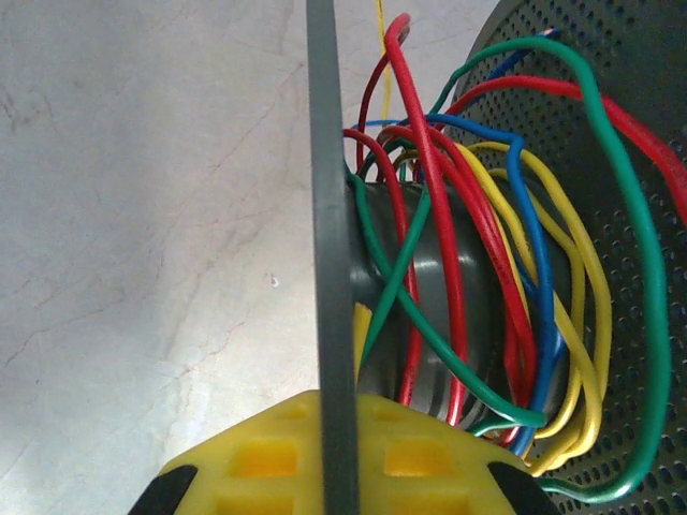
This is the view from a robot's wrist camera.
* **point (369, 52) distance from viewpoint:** 318 millimetres
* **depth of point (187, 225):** 297 millimetres
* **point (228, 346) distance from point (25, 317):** 134 millimetres
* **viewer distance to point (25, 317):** 278 millimetres
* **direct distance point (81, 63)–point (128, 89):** 33 millimetres
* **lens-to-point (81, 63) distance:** 278 millimetres
